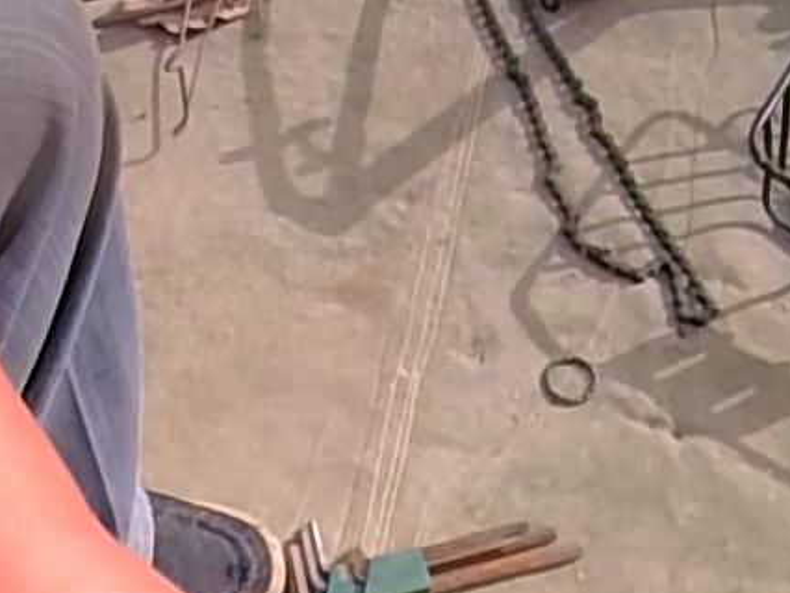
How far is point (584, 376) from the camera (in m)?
0.769
